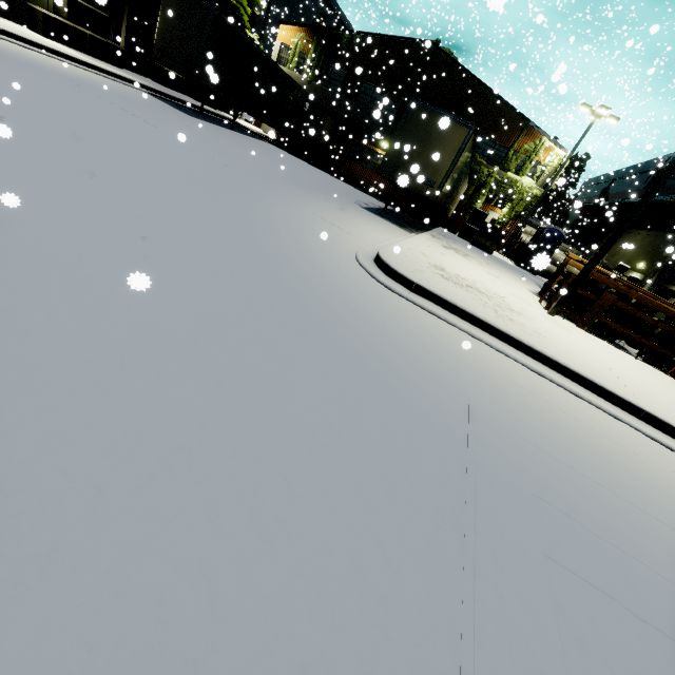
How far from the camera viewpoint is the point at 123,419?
185 centimetres

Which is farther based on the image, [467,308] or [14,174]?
[467,308]

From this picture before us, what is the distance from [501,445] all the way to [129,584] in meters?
3.08

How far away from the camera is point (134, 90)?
15062 mm

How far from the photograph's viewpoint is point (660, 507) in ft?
11.7

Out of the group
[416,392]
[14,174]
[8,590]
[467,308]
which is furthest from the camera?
[467,308]

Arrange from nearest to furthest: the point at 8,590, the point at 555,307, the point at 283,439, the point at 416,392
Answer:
the point at 8,590
the point at 283,439
the point at 416,392
the point at 555,307

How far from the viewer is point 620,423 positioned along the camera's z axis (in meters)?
5.25

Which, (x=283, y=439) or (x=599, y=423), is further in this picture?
(x=599, y=423)

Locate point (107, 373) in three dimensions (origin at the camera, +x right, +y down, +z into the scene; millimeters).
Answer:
(-1402, 221, 2053)

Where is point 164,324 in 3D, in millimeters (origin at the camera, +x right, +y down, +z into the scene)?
(-1366, -104, 2658)

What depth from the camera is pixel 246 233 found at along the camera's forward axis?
5.25 meters

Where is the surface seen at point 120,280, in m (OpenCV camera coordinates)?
(-1.87, -0.49, 2.90)

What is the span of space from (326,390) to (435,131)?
13213 millimetres

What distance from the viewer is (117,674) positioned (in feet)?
3.65

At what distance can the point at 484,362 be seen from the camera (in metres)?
4.95

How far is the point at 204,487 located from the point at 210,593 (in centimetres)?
47

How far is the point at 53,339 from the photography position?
6.88ft

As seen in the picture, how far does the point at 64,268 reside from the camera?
272 centimetres

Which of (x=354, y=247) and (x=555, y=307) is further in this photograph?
(x=555, y=307)

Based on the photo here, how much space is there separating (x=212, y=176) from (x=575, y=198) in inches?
2079

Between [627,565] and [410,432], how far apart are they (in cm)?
188

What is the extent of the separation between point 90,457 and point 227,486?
662 millimetres
